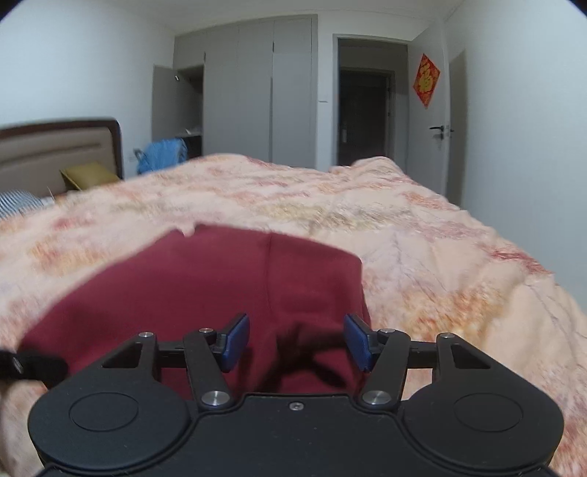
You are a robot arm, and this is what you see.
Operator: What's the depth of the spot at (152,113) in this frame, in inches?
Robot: I'd say 96.7 in.
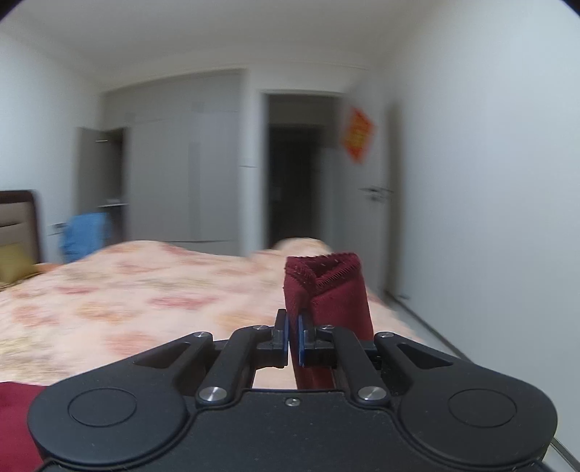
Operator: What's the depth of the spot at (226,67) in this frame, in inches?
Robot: I'd say 91.6 in.
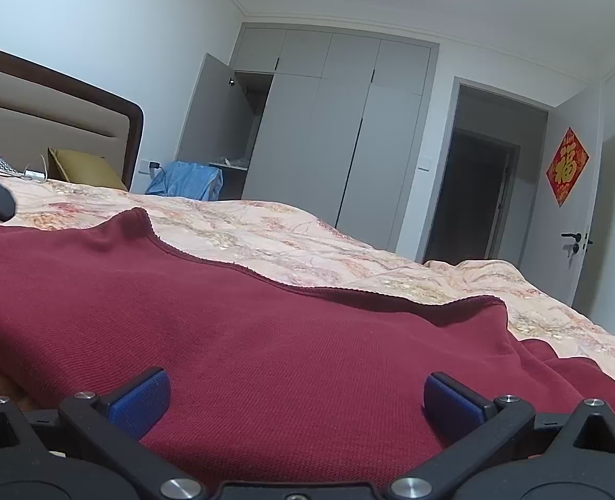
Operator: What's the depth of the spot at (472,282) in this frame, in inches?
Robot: I'd say 43.3 in.
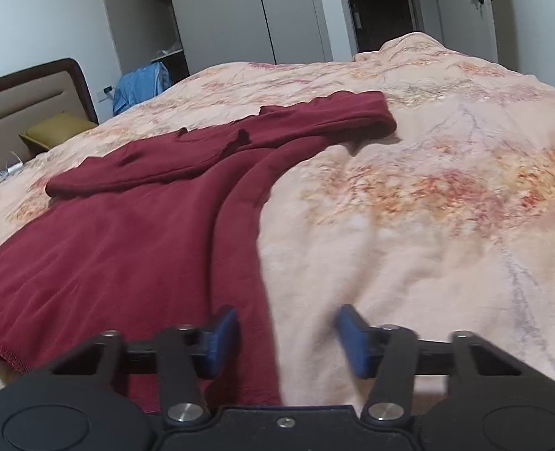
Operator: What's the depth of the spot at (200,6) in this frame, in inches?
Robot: I'd say 100.4 in.
